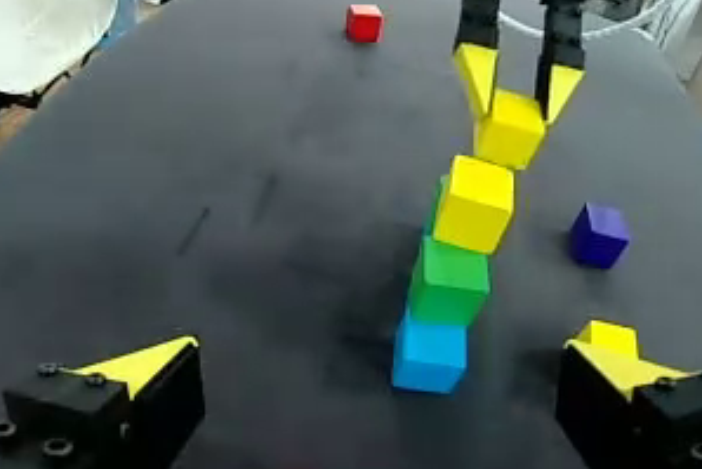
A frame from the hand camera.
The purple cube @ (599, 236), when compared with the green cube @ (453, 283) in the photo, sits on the right.
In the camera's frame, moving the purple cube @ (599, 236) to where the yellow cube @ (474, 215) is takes 10.4 cm left, 2.5 cm up and 8.6 cm back.
